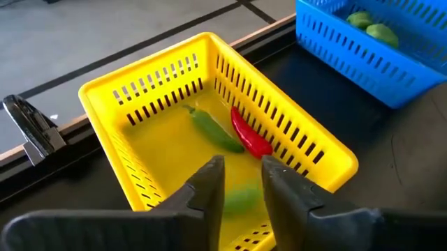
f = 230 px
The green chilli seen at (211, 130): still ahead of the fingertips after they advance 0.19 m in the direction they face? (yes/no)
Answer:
no
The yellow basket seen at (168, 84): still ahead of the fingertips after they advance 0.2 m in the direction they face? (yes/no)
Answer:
no
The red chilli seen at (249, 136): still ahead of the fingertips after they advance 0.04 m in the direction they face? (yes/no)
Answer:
yes
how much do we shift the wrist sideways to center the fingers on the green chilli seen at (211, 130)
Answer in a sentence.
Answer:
Seen from the wrist camera, the green chilli seen at (211, 130) is offset from the fingertips by 0.022 m to the left.
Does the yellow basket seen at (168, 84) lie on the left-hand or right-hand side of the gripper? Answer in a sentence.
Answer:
To grasp the yellow basket seen at (168, 84), the jaws have to slide left.
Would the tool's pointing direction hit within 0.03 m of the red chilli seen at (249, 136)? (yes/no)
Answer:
yes
